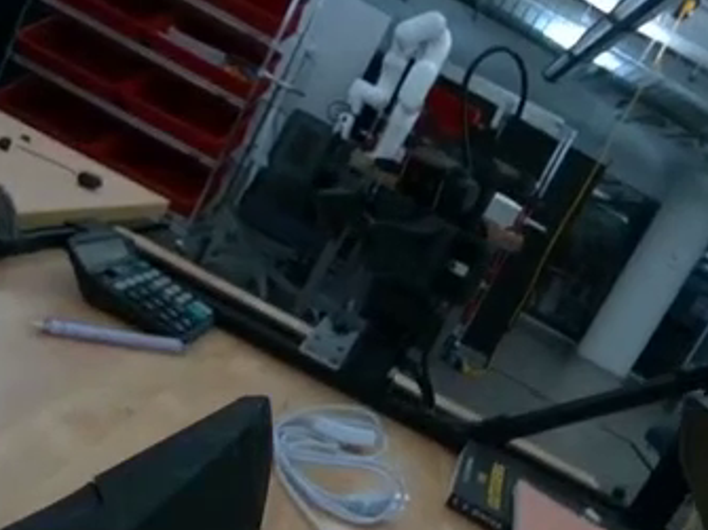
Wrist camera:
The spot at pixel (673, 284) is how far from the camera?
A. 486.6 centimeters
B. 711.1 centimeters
A.
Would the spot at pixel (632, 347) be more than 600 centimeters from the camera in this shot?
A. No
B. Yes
A.
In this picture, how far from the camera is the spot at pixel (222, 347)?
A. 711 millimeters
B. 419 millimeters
A.
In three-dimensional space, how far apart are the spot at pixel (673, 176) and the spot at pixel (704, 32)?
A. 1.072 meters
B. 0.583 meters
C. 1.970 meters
A.
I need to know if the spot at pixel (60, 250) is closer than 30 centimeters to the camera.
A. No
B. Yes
A.
